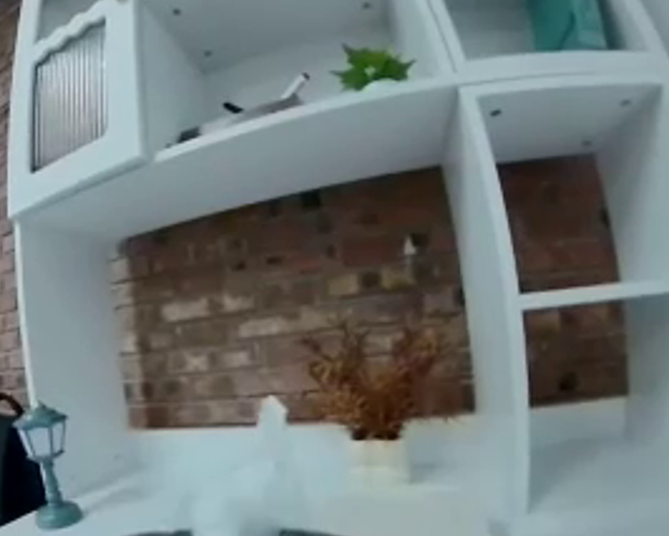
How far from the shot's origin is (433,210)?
0.744 metres

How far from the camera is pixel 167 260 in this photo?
0.790 metres

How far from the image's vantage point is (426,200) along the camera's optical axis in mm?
748

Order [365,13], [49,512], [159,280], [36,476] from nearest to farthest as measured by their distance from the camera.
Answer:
[49,512] → [36,476] → [365,13] → [159,280]

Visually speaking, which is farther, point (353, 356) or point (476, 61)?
point (353, 356)

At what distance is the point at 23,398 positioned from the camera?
31.07 inches

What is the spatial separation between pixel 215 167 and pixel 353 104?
218mm

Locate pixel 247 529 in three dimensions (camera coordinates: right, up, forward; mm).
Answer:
(-22, -74, 90)

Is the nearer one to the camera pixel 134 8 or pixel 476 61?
pixel 476 61

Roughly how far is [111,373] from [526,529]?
0.753 meters

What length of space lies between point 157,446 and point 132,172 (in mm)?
533

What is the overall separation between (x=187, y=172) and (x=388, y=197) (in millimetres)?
385

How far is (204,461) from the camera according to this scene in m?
0.634

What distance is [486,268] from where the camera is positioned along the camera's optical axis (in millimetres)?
472

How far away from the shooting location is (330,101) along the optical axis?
1.513ft

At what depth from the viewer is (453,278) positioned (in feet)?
2.366

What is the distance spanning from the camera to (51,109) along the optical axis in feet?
1.708

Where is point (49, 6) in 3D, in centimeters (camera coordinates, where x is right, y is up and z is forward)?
(-51.8, 55.4, 56.6)

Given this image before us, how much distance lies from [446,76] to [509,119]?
0.366 feet

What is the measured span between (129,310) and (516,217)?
2.705ft

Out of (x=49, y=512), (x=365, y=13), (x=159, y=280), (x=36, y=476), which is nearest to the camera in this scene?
(x=49, y=512)

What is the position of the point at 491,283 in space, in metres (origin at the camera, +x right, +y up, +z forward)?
(0.188, -0.014, 0.459)

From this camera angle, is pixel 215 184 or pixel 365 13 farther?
pixel 365 13
